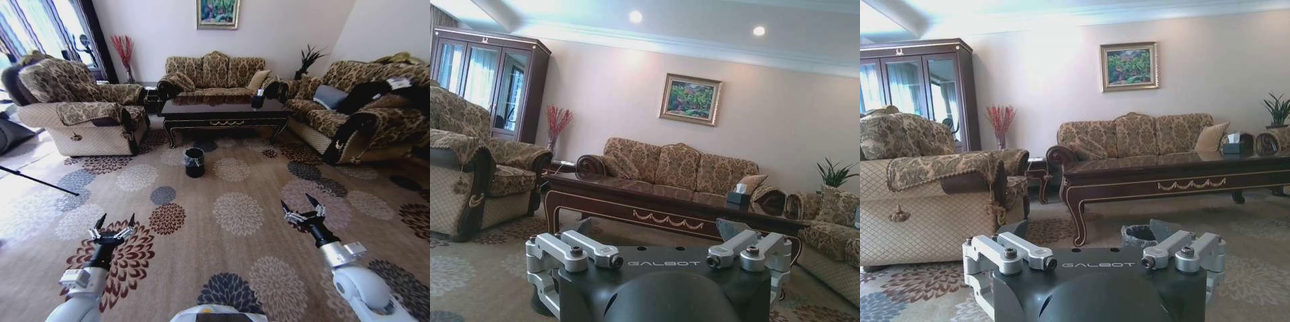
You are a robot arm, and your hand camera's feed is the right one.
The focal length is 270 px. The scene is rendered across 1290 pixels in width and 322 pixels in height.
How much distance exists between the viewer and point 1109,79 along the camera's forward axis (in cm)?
368.6

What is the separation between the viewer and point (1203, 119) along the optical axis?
11.256 feet

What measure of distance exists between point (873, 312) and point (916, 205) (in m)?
0.532

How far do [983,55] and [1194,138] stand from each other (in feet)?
10.052

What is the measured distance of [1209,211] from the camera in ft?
7.529

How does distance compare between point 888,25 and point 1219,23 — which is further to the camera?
point 1219,23

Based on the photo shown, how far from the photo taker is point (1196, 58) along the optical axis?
12.004 ft

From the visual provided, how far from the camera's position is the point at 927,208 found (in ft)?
4.923

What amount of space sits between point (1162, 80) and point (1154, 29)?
2.312 ft

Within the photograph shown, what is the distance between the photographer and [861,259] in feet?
5.032

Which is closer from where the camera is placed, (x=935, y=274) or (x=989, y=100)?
(x=935, y=274)

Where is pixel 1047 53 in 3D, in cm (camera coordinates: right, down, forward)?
(-40.4, -154.9, 365.0)

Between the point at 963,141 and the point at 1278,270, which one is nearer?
the point at 1278,270

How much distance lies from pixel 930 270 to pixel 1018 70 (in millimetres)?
2883

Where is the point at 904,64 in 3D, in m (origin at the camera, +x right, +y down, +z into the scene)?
(-2.145, -1.264, 3.274)

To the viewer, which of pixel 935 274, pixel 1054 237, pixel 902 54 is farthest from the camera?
pixel 902 54

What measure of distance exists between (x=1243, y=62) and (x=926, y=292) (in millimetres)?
4396

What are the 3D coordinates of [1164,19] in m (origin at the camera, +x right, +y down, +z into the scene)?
(1.209, -2.015, 3.616)

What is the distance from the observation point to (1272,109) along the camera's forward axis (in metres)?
3.521

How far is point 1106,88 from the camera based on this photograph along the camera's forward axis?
3695 millimetres

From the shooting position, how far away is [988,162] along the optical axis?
1435mm

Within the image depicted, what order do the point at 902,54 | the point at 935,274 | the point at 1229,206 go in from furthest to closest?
the point at 902,54, the point at 1229,206, the point at 935,274

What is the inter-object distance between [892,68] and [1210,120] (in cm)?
409.8
